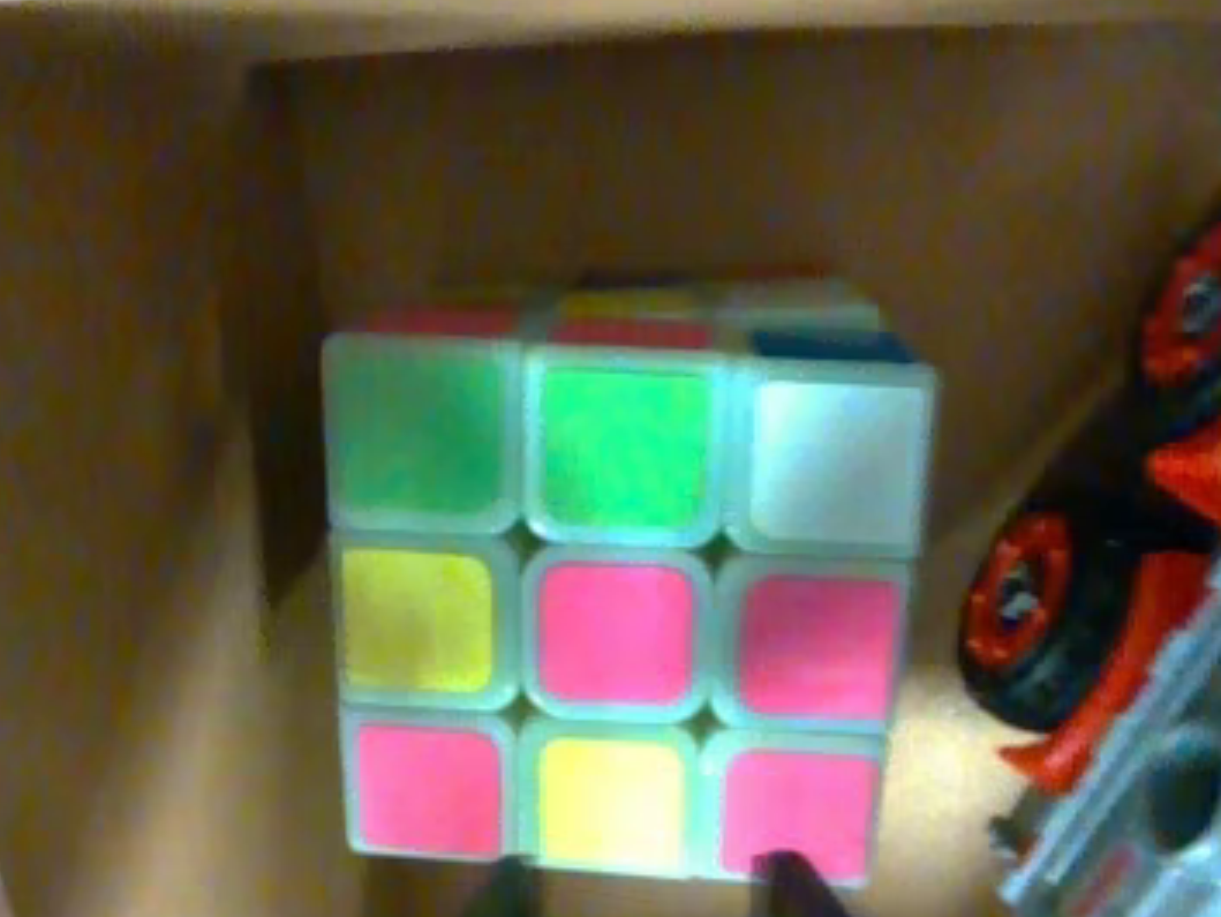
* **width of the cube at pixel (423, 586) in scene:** 18 millimeters
